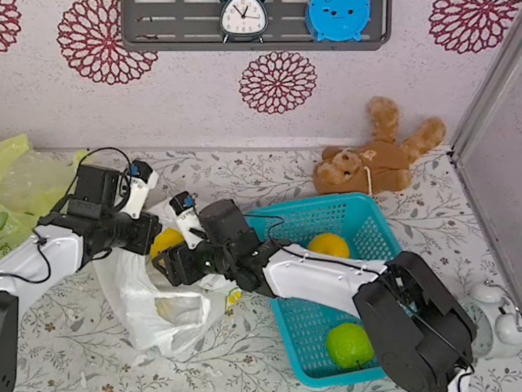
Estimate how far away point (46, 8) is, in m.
1.001
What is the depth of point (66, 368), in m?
0.907
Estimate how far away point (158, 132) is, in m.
1.256
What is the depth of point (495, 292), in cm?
84.8
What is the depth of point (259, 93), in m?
1.179
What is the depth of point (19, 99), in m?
1.160
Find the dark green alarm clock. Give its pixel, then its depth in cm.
(244, 13), 91.9 cm
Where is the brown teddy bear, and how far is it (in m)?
(383, 164), 1.110 m
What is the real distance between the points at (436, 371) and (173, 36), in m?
0.697
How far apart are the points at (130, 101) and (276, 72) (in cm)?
32.9
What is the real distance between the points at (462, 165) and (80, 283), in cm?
95.9
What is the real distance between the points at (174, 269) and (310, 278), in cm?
28.7
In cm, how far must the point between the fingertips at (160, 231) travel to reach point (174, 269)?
9.5
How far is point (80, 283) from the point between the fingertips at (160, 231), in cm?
20.3
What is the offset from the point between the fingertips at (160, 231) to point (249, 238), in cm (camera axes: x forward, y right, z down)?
-15.6, 14.2, 0.3
